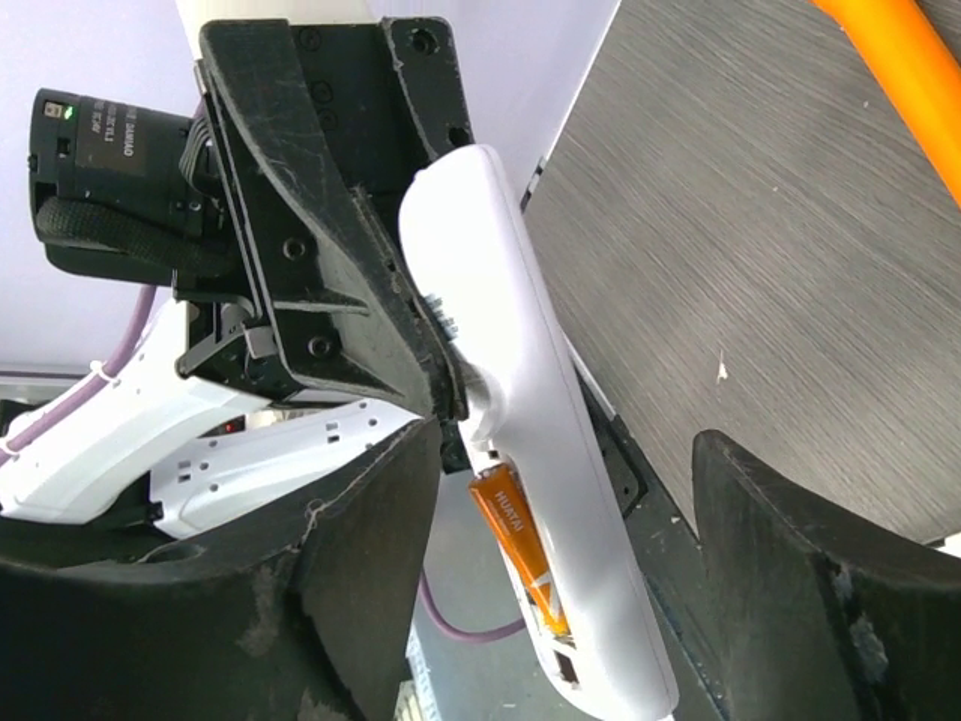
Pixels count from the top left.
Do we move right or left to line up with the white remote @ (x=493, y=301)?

Should be left.

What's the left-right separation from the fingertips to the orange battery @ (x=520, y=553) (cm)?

Roughly 1.0 cm left for the orange battery @ (x=520, y=553).

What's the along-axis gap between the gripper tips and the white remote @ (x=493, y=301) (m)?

Around 0.019 m to go.

